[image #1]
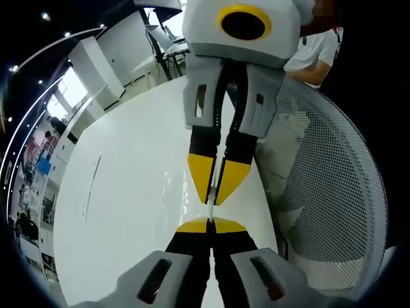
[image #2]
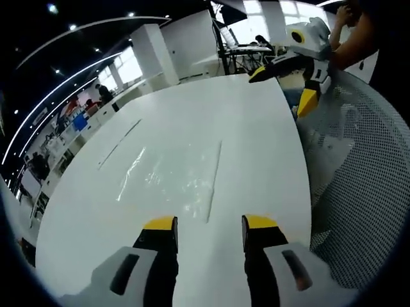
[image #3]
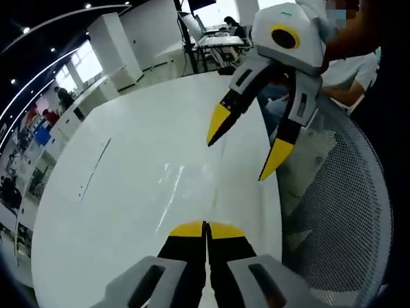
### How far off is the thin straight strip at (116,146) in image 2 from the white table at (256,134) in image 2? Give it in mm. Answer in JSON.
{"value_mm": 495}

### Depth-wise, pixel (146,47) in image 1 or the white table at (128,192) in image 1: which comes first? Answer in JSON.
{"value": "white table at (128,192) in image 1"}

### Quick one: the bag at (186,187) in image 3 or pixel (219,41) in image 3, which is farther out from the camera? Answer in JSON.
{"value": "pixel (219,41) in image 3"}

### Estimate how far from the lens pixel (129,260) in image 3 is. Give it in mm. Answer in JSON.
{"value_mm": 221}

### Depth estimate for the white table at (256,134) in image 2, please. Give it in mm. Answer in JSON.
{"value_mm": 277}

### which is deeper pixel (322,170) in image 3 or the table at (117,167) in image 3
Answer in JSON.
{"value": "table at (117,167) in image 3"}

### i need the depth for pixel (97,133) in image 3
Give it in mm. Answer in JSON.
{"value_mm": 602}

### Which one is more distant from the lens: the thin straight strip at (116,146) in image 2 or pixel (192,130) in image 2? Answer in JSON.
{"value": "thin straight strip at (116,146) in image 2"}

